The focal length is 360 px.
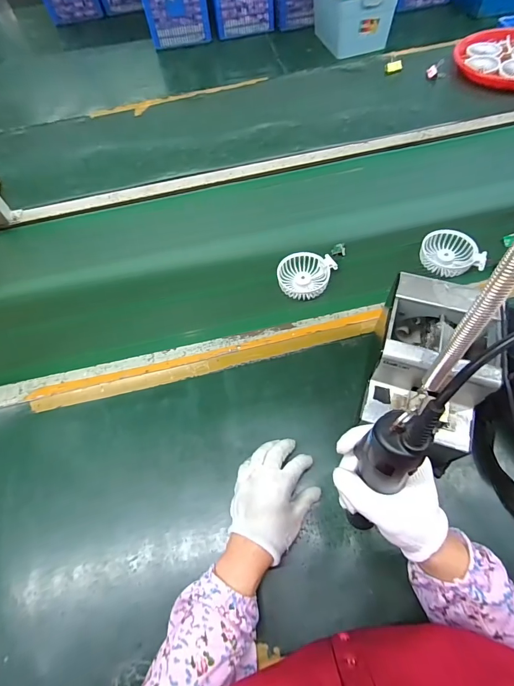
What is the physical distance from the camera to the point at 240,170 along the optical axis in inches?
32.23

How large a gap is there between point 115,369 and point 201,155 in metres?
0.57

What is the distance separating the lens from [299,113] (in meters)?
0.94

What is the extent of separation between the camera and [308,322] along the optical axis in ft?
1.96

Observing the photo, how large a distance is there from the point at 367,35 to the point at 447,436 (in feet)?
8.59

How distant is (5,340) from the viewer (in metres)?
0.66

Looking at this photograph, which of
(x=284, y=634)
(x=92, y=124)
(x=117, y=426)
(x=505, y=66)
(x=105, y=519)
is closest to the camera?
(x=284, y=634)

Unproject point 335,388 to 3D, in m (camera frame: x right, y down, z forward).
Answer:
(0.117, 0.067, 0.536)

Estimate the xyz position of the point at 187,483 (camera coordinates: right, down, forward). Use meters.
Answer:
(-0.094, 0.189, 0.490)

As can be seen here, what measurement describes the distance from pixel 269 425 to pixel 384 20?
2.61 meters

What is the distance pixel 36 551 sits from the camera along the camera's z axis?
0.47 m

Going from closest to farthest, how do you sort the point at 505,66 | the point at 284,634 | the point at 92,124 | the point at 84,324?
the point at 284,634
the point at 84,324
the point at 505,66
the point at 92,124

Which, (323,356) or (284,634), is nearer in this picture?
(284,634)

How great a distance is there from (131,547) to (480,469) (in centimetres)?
45.7

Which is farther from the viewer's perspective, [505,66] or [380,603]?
[505,66]

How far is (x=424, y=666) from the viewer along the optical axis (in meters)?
0.26

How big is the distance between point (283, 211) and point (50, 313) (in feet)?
1.69

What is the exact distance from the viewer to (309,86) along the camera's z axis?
3.185 feet

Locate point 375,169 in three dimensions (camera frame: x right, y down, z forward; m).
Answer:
(0.239, -0.350, 0.718)

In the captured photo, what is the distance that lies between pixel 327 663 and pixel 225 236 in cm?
71.4

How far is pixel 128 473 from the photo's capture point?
51.1 cm

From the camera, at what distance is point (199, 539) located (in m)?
0.46

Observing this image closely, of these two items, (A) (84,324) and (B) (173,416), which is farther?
(A) (84,324)
